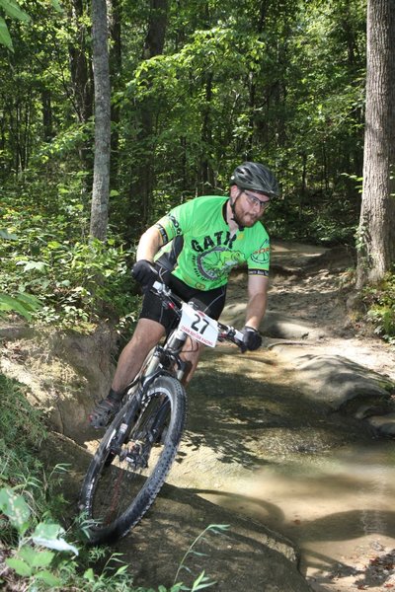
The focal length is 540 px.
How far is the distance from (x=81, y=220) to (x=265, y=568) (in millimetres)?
5185

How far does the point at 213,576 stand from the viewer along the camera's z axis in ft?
9.71

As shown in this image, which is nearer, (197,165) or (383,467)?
(383,467)

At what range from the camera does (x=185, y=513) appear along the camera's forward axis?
3541mm

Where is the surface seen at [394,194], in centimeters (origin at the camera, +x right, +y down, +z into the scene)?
(361, -185, 986)

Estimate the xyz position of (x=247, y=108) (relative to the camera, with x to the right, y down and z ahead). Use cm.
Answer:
(176, -664, 1902)

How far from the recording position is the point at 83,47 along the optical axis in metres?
11.3

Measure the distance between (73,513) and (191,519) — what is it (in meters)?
0.76

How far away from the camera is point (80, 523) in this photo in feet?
9.78

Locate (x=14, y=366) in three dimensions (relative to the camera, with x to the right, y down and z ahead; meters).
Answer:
(-1.59, 0.61, 4.68)

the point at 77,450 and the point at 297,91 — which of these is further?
the point at 297,91

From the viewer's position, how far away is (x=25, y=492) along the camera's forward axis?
8.91 ft

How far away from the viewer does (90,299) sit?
235 inches

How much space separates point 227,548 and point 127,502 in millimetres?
664

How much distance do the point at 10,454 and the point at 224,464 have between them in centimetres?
279

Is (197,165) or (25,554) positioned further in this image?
(197,165)

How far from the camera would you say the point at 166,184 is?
62.4 feet

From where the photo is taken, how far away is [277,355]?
29.5ft

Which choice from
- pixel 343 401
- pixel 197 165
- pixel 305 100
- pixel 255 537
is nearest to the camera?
pixel 255 537

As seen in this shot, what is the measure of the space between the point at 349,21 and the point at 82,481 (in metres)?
20.6

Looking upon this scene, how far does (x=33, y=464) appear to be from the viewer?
3234 millimetres

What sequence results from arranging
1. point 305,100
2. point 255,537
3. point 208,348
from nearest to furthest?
point 255,537
point 208,348
point 305,100

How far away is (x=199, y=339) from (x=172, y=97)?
33.2ft
